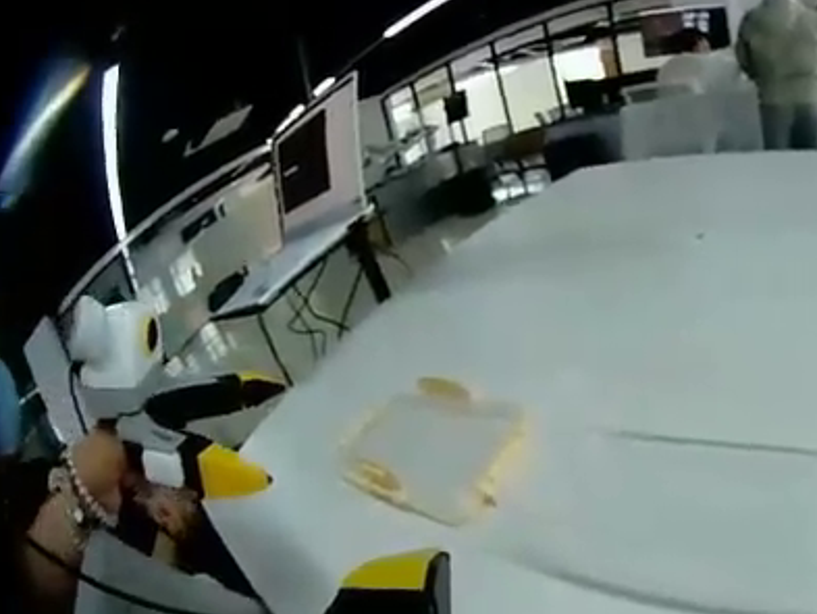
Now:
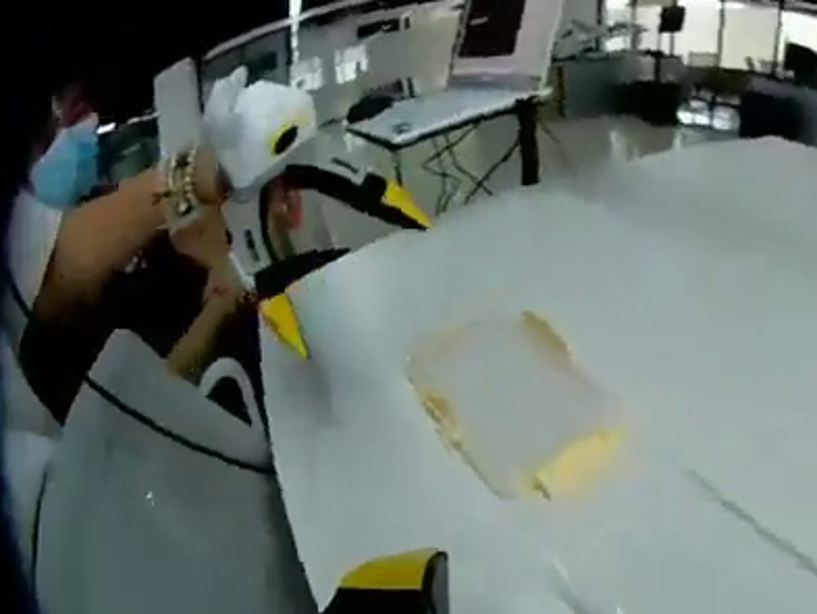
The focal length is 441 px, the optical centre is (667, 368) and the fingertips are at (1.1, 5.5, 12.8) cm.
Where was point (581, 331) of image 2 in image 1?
[474, 377]
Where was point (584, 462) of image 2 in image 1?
[516, 463]
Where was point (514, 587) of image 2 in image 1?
[502, 586]
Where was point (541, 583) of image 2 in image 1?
[524, 571]
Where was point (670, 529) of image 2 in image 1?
[613, 479]
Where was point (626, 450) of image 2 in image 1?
[547, 438]
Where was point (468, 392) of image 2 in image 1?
[398, 456]
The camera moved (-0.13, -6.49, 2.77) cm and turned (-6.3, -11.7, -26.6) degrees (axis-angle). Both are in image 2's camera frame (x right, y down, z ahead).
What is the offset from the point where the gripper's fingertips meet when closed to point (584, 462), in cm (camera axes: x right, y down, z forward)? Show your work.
In image 1: (516, 463)
Lens distortion: small
Corrected for the turn = (516, 463) rotated by (6.3, 11.7, 26.6) degrees = (596, 358)
Shift in y = 358 - 462 = -104 px
Pixels from centre = 358 - 368 = -10 px
Depth = (focal length * move down - pixels from centre * move ahead) / shift = (441 * (-6.49) - (-10) * 2.77) / (-104) = (-2862.09 - (-27.7)) / (-104) = -2834.39 / (-104) = 27.3 cm
Right of the camera ≈ -5.3 cm
Down from the camera ≈ 6.0 cm
Offset = (right, down, depth) - fingertips = (-5.3, 6.0, 27.3) - (1.1, 5.5, 12.8) = (-6.4, 0.5, 14.5) cm
If I closed now, would that point be between the fingertips? no
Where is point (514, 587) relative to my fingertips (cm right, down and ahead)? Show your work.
In image 1: (502, 586)
Lens distortion: too large to triangulate
Depth by eye ≈ 20.7 cm
Right of the camera ≈ -8.3 cm
Down from the camera ≈ 11.8 cm
Offset = (right, down, depth) - fingertips = (-8.3, 11.8, 20.7) - (1.1, 5.5, 12.8) = (-9.4, 6.3, 7.9) cm
If I closed now, would that point be between the fingertips? no
